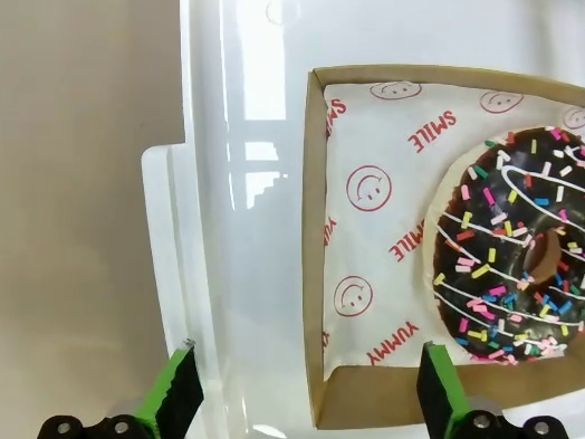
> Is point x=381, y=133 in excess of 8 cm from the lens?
Yes
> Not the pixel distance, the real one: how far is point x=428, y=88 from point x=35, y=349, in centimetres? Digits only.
22.3
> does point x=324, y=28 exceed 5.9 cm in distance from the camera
Yes
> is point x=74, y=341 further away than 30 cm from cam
No
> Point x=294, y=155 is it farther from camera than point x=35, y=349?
No
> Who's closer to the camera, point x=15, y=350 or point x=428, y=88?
point x=428, y=88
